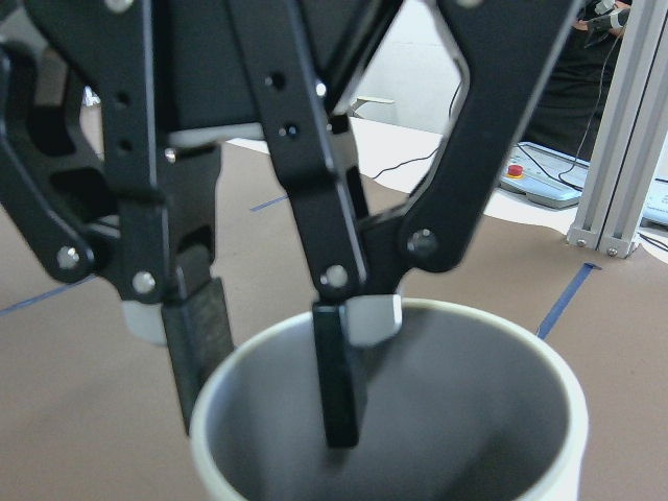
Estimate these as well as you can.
From the viewpoint of this photo, the spot at pixel (87, 401) is 36 centimeters away.
Seen from the camera, the spot at pixel (23, 187) lies at a depth of 11 centimeters.
In this image, the depth of the spot at pixel (323, 395) is roughly 12 centimeters.
Seen from the camera, the spot at pixel (23, 309) lies at a depth of 46 centimeters.
The Euclidean distance from the spot at pixel (469, 177) to the spot at pixel (23, 187) measures 10 centimeters.
Between the spot at pixel (516, 341) and the spot at pixel (277, 34), the more distant from the lens is the spot at pixel (516, 341).
Along the camera's viewing axis, the spot at pixel (469, 177) is 9 centimeters out.
Measured in 3D, the distance from the spot at pixel (277, 34) to the spot at pixel (87, 401) is 35 centimeters.
